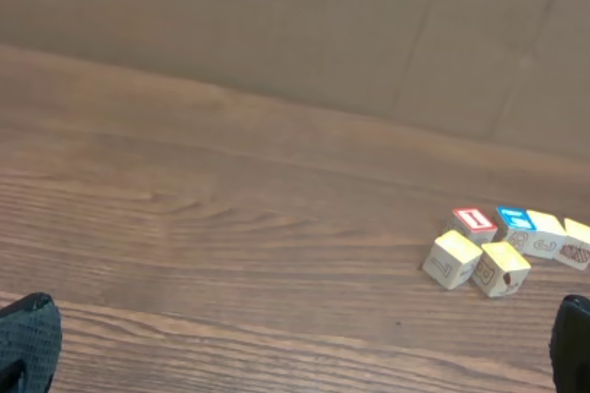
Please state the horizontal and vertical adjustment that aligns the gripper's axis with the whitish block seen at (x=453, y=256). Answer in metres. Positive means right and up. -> 0.12, -0.16
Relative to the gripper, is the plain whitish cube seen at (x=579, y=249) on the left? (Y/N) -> N
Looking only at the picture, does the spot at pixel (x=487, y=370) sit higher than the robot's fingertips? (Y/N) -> N
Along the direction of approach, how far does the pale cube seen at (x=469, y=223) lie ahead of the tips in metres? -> 0.26
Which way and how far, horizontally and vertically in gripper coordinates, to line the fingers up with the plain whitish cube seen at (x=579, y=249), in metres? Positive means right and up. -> 0.25, -0.19
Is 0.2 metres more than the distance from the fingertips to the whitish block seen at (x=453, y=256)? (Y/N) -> N
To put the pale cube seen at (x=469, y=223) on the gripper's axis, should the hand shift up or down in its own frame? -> down
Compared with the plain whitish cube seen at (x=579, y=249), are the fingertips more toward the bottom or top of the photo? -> bottom
